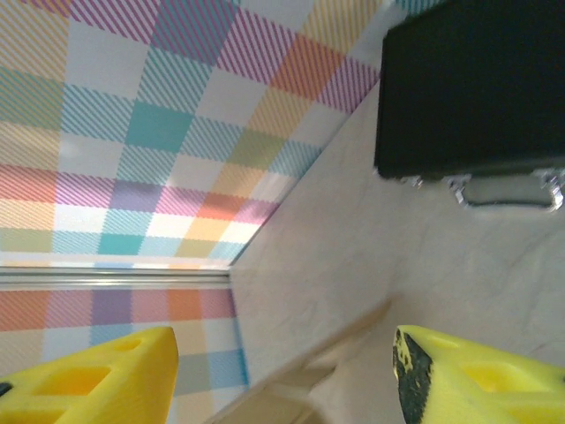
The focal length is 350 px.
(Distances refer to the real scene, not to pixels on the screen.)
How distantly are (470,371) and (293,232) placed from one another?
25.75 inches

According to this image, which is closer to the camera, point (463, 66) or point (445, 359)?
point (445, 359)

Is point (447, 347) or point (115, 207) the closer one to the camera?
point (447, 347)

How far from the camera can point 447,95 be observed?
38.0cm

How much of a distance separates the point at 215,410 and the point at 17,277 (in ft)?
1.74

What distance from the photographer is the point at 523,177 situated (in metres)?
0.36

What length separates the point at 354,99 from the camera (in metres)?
0.59

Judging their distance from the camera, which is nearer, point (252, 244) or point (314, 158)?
point (314, 158)

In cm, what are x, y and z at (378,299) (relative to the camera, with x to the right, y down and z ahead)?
(14.9, 12.8, 51.7)

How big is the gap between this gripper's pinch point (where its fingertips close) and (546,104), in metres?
0.34

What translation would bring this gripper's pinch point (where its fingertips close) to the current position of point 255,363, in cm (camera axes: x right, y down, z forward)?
(-5.4, 31.3, 70.9)

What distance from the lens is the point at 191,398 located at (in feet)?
2.59

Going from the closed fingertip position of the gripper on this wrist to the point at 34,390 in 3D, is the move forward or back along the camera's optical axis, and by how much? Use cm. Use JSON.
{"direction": "back", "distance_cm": 3.1}

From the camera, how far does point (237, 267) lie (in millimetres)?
932

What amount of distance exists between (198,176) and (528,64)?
1.692ft

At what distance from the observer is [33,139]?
507 millimetres

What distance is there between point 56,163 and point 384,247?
20.95 inches

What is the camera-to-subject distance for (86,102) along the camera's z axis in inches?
18.88

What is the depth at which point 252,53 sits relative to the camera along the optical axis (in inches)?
18.84

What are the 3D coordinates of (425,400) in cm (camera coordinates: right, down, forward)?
(3.1, 4.0, 7.4)

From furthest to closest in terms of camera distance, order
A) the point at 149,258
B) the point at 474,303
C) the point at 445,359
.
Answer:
the point at 149,258 > the point at 474,303 > the point at 445,359

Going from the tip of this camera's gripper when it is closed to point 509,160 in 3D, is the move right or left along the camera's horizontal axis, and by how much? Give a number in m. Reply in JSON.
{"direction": "right", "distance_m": 0.214}

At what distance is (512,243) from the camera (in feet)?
1.21

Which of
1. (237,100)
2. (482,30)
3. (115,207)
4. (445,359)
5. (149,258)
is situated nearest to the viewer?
(445,359)

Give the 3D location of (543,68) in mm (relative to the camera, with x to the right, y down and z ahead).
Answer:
(234, -128, 304)

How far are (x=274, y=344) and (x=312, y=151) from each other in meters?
0.41

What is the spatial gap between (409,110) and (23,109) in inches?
20.00
